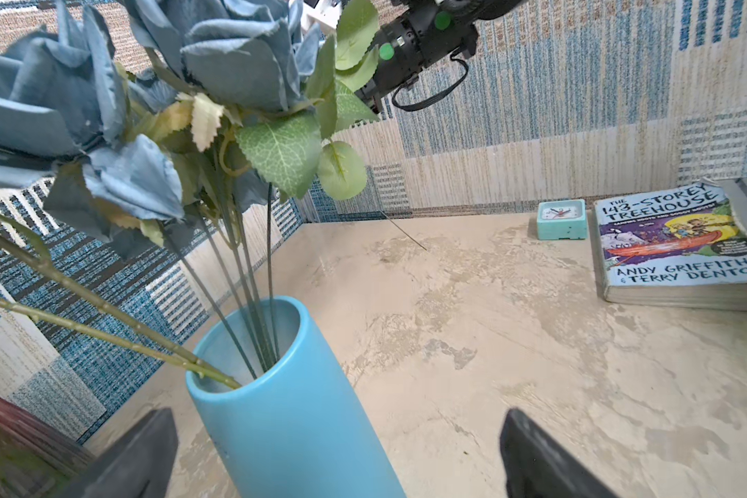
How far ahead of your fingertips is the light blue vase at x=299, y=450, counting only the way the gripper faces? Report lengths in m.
approx. 0.045 m

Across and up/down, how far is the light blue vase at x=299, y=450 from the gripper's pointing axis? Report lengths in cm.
1.5 cm left, 7.7 cm down

